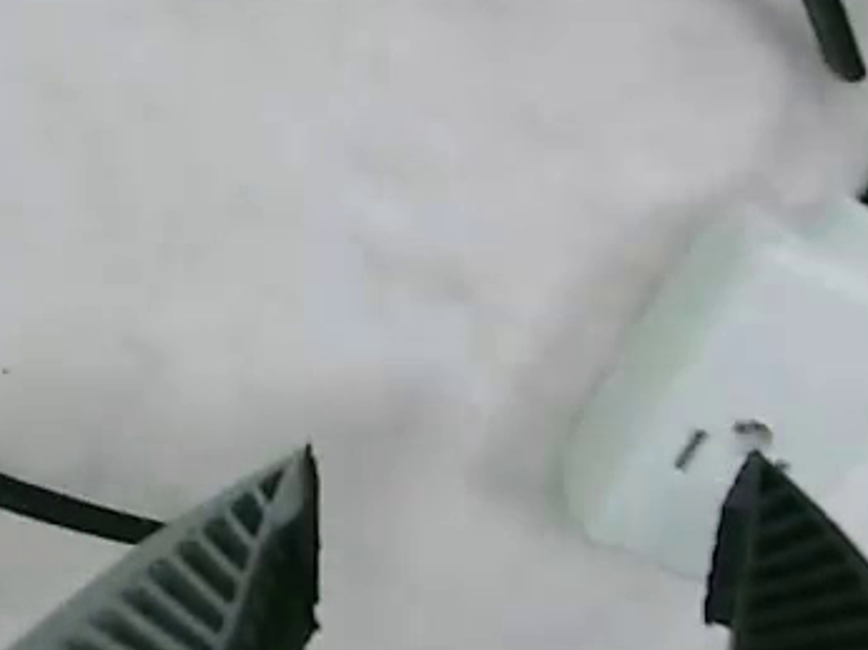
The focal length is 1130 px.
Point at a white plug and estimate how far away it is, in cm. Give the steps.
Location: (776, 345)
Edge pixels: (639, 551), (867, 208)
Size in pixels = sqrt((867 - 639)^2 + (551 - 208)^2) = 412 px
Physical size ≈ 6.3 cm
Distance from the camera = focal length * physical size / size in pixels = 1130 * 6.3 / 412 = 17.3 cm
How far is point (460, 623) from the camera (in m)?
0.185
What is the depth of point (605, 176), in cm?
15.4
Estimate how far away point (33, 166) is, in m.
0.152
